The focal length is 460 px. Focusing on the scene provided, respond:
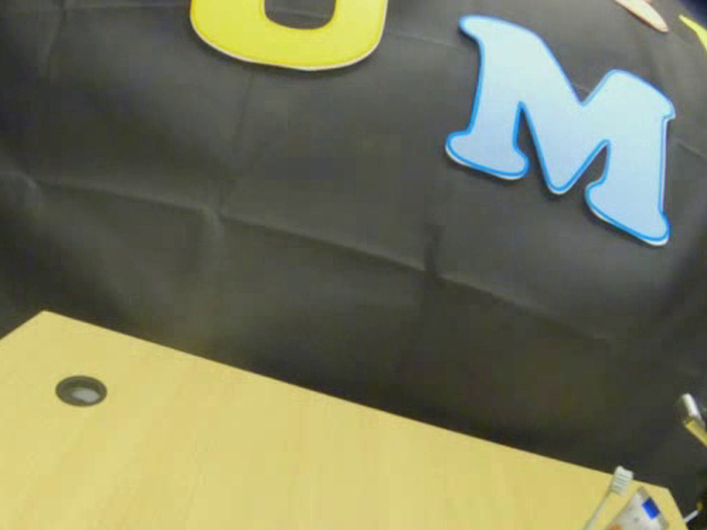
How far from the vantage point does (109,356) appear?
1.752ft

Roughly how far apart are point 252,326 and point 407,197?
0.362 meters

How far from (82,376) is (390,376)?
50.7cm

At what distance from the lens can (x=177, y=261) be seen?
2.413 feet

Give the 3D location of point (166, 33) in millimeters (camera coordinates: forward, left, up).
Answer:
(682, 276, 504)

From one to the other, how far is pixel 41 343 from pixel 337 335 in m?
0.475

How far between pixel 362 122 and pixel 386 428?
0.536 m

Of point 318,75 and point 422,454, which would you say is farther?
point 318,75

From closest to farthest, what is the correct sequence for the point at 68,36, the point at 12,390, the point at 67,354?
the point at 12,390, the point at 67,354, the point at 68,36

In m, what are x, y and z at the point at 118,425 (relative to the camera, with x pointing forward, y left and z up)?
(0.404, 0.247, -0.196)

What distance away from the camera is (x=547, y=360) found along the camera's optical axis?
76.4cm

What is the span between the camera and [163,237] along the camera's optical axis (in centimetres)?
73.0

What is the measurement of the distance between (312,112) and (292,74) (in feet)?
0.283

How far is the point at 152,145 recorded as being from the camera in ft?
2.331

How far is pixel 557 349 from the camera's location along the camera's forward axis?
76.2cm

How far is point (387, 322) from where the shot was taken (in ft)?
2.480

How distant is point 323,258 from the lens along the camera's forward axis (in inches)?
29.27

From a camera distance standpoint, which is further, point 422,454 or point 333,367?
point 333,367

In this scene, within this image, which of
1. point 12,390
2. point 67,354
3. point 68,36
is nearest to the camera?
point 12,390

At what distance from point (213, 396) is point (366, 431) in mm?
222

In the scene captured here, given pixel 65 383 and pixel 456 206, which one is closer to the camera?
pixel 65 383

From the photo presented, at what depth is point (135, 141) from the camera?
27.83 inches

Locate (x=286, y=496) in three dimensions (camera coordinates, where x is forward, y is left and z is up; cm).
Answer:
(40.2, 5.3, -26.6)
